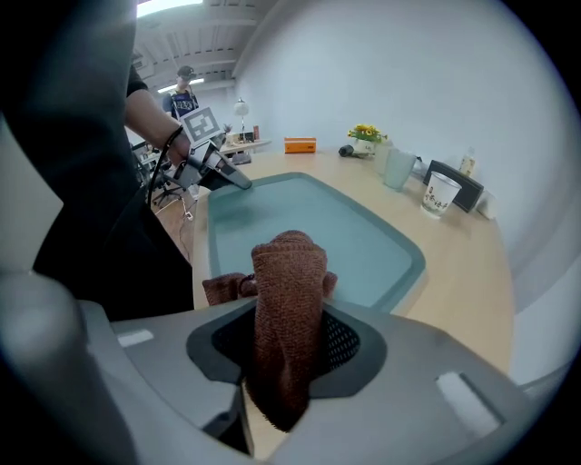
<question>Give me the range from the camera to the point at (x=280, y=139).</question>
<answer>Maybe 179.0 centimetres.</answer>
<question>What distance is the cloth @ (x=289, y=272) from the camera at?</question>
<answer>I'd say 8.3 centimetres.</answer>
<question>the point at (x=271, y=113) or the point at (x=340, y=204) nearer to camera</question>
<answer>That's the point at (x=340, y=204).</answer>
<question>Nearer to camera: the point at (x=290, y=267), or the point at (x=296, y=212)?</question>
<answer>Should be the point at (x=290, y=267).</answer>
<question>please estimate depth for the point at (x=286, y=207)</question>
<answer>24.8 centimetres from the camera.</answer>
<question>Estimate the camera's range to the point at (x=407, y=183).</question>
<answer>It's roughly 36.3 centimetres from the lens.</answer>
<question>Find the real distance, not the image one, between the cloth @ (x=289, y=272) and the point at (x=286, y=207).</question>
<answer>Estimated: 17.9 centimetres.</answer>
